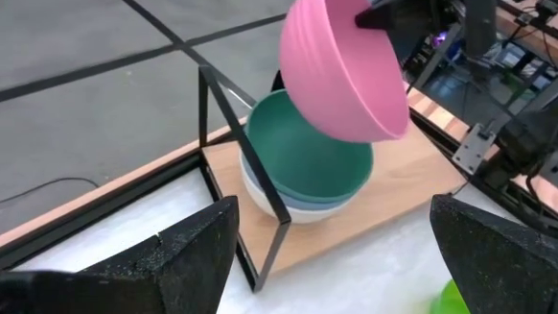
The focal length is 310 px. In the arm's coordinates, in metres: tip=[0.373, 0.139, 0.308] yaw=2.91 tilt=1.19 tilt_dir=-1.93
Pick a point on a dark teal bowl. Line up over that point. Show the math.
Dark teal bowl: at (307, 159)
Going straight down, the gripper lands: below the picture
Gap right in the picture ~ 0.037 m
Gap up in the picture ~ 0.196 m
Picture right, in the arm's axes = (cos(yaw), sin(yaw)) = (cos(2.91), sin(2.91)) = (-0.973, 0.230)
Picture up, in the arm's axes = (-sin(yaw), cos(yaw)) = (-0.230, -0.973)
Move = gap right * picture right + gap up * picture up = 0.037 * (-0.973, 0.230) + 0.196 * (-0.230, -0.973) = (-0.081, -0.182) m
Target = tip + move = (0.373, 0.139) + (-0.081, -0.182) = (0.292, -0.043) m
Length of the move = sqrt((-0.081)**2 + (-0.182)**2) = 0.199 m
Lined up already (within 0.02 m)? 0.199 >= 0.02, so no
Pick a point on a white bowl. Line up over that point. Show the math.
White bowl: at (311, 215)
Going straight down, the gripper lands: below the picture
Gap right in the picture ~ 0.046 m
Gap up in the picture ~ 0.129 m
Picture right, in the arm's axes = (cos(yaw), sin(yaw)) = (cos(2.91), sin(2.91)) = (-0.973, 0.230)
Picture up, in the arm's axes = (-sin(yaw), cos(yaw)) = (-0.230, -0.973)
Move = gap right * picture right + gap up * picture up = 0.046 * (-0.973, 0.230) + 0.129 * (-0.230, -0.973) = (-0.074, -0.115) m
Target = tip + move = (0.373, 0.139) + (-0.074, -0.115) = (0.299, 0.024) m
Length of the move = sqrt((-0.074)**2 + (-0.115)**2) = 0.137 m
Lined up already (within 0.02 m)? 0.137 >= 0.02, so no
